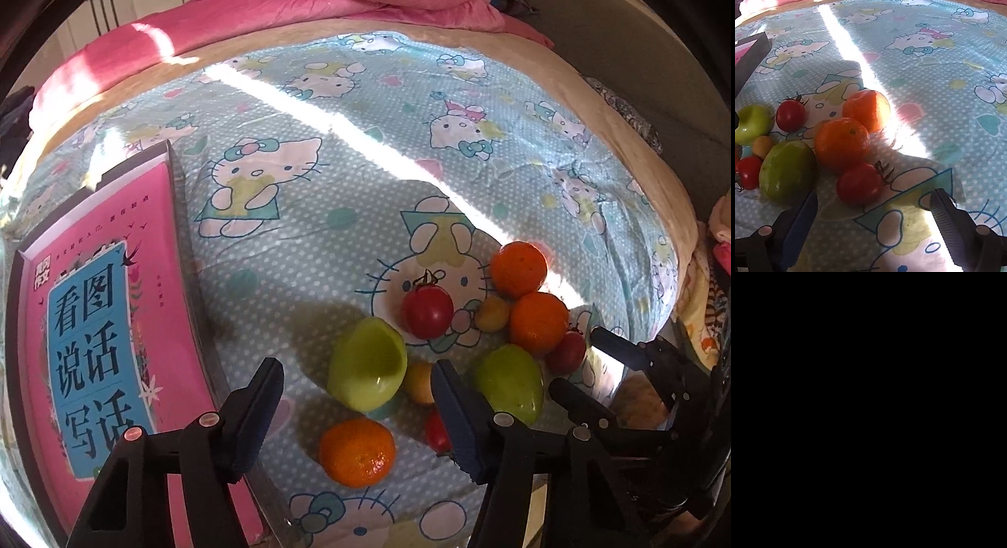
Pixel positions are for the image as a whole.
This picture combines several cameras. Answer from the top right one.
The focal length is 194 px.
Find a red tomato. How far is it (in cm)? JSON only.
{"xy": [859, 184], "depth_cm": 11.7}
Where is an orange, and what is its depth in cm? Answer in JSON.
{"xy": [841, 144], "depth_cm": 12.8}
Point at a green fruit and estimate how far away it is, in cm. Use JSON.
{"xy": [787, 170], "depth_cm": 11.9}
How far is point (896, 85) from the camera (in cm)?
20.0
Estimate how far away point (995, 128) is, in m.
0.151
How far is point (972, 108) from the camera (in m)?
0.165
